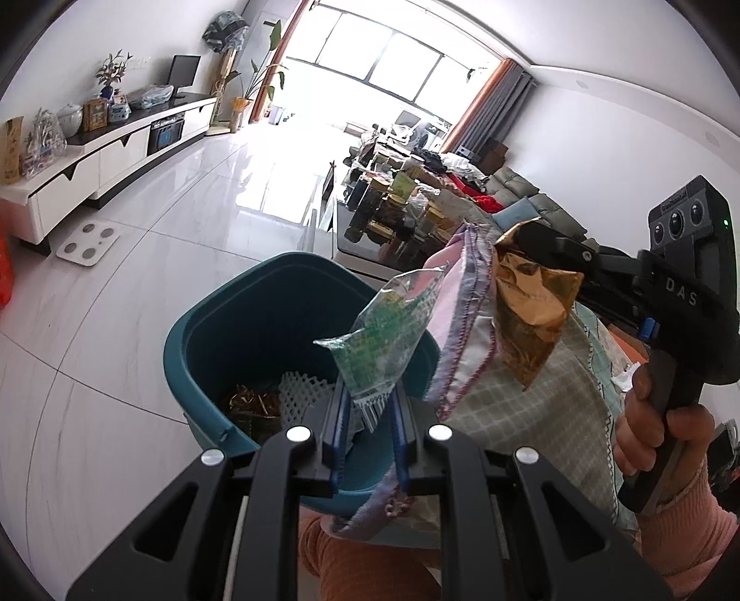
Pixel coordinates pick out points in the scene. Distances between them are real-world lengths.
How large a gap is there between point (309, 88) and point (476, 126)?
2603 millimetres

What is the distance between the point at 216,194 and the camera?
4.677ft

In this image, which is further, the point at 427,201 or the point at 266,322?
the point at 427,201

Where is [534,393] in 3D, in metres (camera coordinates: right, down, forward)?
(0.124, 0.066, 0.185)

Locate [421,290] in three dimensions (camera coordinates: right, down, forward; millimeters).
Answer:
(22, -7, 128)

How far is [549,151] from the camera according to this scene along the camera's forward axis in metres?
2.311

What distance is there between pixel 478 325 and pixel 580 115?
341.1cm

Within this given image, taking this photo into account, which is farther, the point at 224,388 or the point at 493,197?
the point at 493,197

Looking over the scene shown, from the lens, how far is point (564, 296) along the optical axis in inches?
4.59

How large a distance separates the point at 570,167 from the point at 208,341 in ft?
10.140

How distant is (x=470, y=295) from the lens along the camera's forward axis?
0.257 metres

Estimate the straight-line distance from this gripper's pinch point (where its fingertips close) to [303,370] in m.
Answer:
0.207

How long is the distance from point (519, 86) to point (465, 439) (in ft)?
13.779

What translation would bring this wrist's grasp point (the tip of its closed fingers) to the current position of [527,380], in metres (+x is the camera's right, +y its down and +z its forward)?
(0.089, 0.008, 0.012)

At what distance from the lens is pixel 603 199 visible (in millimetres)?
1684

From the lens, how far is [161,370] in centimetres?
67.3

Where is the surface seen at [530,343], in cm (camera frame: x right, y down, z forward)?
(8.2, 1.9, 13.1)

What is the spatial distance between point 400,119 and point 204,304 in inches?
163.13

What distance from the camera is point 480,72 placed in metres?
3.103

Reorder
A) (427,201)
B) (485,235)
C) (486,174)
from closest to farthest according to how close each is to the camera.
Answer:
(485,235)
(427,201)
(486,174)

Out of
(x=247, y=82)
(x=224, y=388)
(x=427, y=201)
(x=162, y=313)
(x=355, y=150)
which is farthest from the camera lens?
(x=247, y=82)

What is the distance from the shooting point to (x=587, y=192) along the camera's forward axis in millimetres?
1842

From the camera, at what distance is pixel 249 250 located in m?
1.240

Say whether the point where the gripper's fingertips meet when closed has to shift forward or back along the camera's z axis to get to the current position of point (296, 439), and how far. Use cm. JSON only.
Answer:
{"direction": "back", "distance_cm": 5.6}

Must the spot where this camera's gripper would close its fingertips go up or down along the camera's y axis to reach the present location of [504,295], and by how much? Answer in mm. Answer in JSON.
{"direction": "up", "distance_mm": 41}

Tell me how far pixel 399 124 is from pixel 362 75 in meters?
1.280

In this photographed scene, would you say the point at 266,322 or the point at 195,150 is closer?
the point at 266,322
